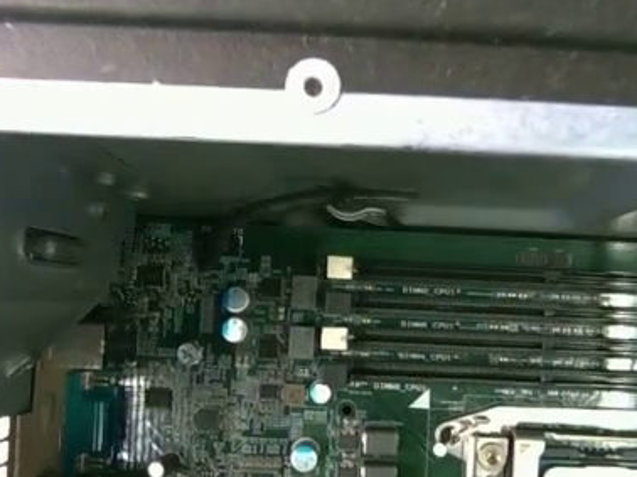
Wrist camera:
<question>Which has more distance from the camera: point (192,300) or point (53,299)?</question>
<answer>point (192,300)</answer>
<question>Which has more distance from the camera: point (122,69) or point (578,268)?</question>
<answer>point (578,268)</answer>
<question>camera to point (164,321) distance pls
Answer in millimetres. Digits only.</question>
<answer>211</answer>
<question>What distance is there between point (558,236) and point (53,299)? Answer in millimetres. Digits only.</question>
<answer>146</answer>
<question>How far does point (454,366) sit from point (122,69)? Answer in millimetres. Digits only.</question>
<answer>162</answer>
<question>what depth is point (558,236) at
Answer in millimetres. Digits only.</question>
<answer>206</answer>
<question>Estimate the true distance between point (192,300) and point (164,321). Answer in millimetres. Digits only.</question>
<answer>11</answer>
